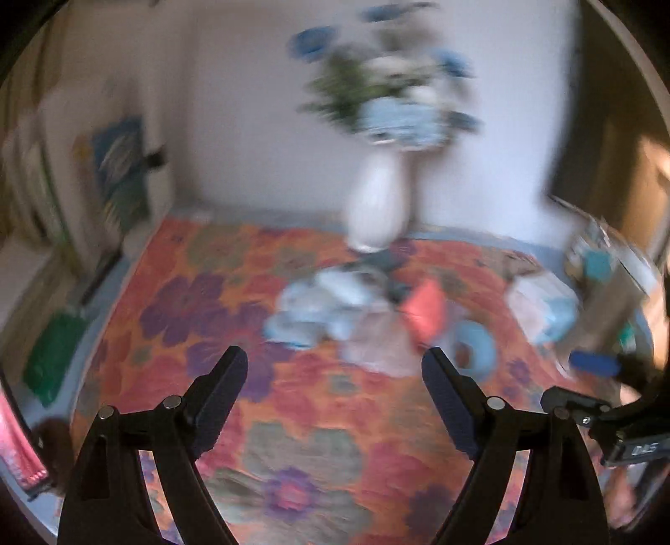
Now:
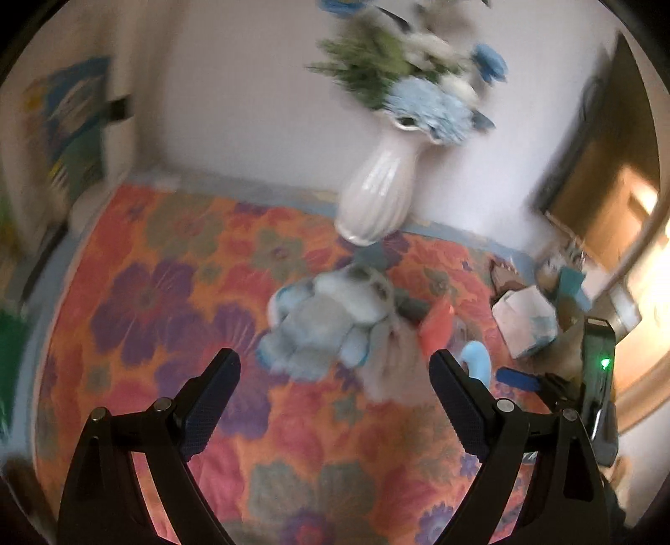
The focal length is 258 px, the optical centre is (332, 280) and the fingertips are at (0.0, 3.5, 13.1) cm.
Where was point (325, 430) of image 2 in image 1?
[321, 398]
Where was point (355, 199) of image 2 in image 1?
[355, 212]
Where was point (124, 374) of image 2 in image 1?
[163, 351]
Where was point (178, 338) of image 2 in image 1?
[209, 326]
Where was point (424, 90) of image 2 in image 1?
[393, 105]
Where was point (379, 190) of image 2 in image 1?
[375, 201]
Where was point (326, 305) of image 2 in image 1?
[326, 298]
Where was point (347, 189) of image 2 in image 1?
[348, 205]
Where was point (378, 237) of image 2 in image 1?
[385, 244]
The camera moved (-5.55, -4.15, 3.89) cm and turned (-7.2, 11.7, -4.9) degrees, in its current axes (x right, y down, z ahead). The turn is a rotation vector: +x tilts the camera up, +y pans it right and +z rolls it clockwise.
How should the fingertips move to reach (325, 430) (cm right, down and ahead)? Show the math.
In image 1: (321, 398)
Lens distortion: too large to triangulate
Estimated depth ≈ 17.3 cm
Right of the camera ≈ -0.5 cm
Down from the camera ≈ 11.5 cm
From the fingertips = (right, down, depth) - fingertips = (-0.5, 11.5, 17.3) - (0.0, 3.5, 13.1) = (-0.5, 8.0, 4.2) cm
Would closing now pinch that exact spot? no
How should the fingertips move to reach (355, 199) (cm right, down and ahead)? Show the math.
In image 1: (355, 212)
Lens distortion: small
Without the rotation = (355, 212) rotated by (7.2, -11.7, 4.9) degrees = (309, 176)
Shift in x = 309 - 355 = -46 px
Pixels from centre = 309 - 332 = -23 px
Depth = (focal length · move right - pixels from centre · move ahead) / shift = (258 · (-5.55) - (-23) · 3.89) / (-46) = (-1431.9 - (-89.47)) / (-46) = -1342.43 / (-46) = 29.2 cm
Right of the camera ≈ 2.7 cm
Down from the camera ≈ -9.5 cm
From the fingertips = (right, down, depth) - fingertips = (2.7, -9.5, 29.2) - (0.0, 3.5, 13.1) = (2.7, -13.0, 16.1) cm
Would closing now pinch that exact spot? no
